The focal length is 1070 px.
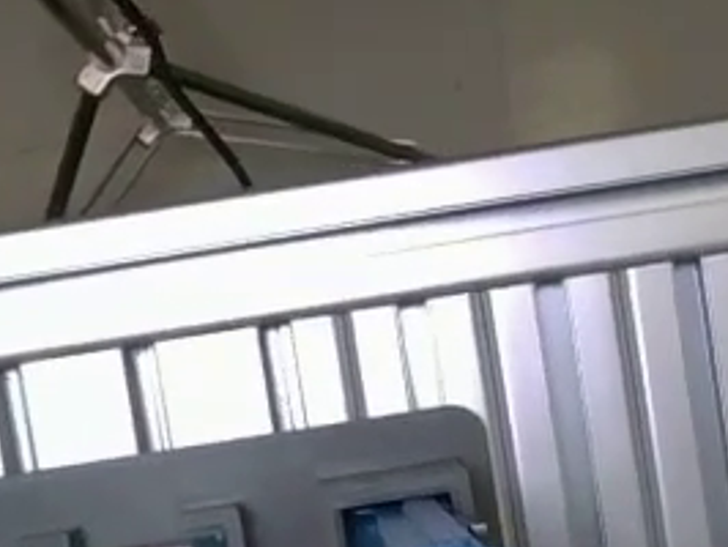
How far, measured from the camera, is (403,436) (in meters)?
0.30

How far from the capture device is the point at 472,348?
31.0 cm

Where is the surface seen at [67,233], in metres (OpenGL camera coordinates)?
(-0.085, 0.011, -0.314)

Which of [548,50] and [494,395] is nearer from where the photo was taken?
[494,395]

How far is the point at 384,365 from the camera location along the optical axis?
1.015ft

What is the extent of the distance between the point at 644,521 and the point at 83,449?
16.4 centimetres

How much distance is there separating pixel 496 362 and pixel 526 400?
14 millimetres

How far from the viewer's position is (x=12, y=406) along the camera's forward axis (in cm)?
31.2

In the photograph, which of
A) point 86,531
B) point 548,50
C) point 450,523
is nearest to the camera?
point 450,523

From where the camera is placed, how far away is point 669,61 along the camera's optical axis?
3.798 feet

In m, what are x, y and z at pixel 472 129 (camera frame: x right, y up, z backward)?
(0.113, 0.147, -1.154)

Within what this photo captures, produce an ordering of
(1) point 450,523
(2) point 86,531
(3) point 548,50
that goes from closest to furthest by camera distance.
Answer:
(1) point 450,523
(2) point 86,531
(3) point 548,50

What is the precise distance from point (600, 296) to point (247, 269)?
0.335 ft

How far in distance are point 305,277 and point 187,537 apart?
0.266 ft

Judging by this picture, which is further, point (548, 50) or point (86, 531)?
point (548, 50)

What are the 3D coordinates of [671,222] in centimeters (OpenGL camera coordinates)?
(8.9, 1.4, -31.3)

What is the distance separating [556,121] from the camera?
3.784 feet

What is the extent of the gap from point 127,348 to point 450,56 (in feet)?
2.95

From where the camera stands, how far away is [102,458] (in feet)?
1.00

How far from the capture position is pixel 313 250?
1.029 ft

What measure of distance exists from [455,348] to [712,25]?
957mm

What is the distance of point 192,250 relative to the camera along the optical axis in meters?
0.31
